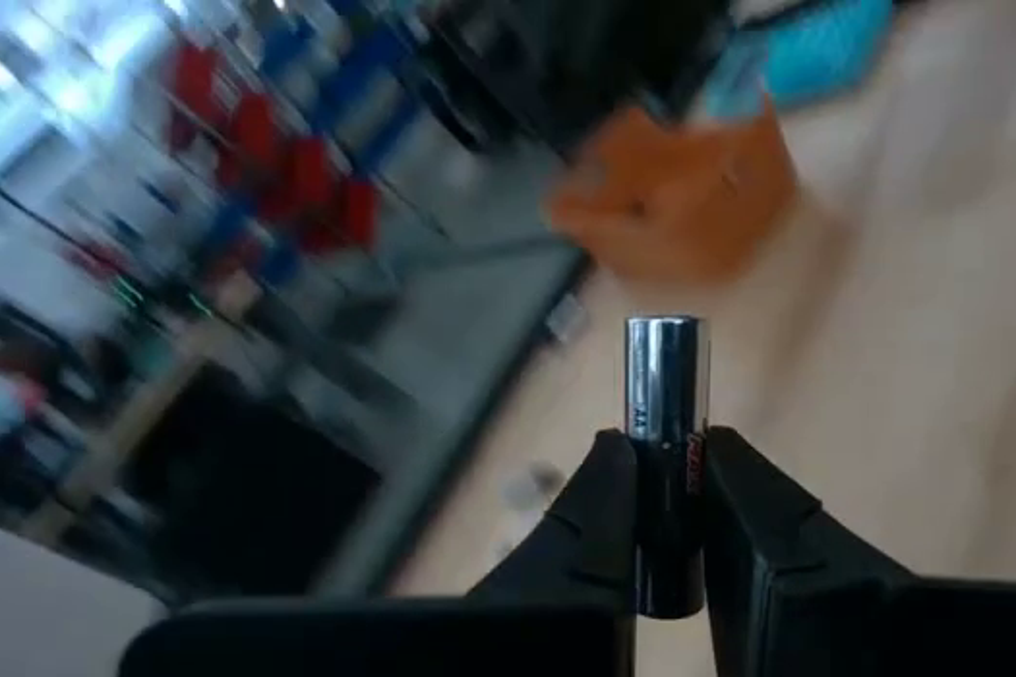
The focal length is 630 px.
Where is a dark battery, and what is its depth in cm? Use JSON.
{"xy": [666, 339], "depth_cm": 9.3}
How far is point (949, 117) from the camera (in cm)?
41.8
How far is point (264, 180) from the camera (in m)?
3.35
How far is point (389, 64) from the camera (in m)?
3.61
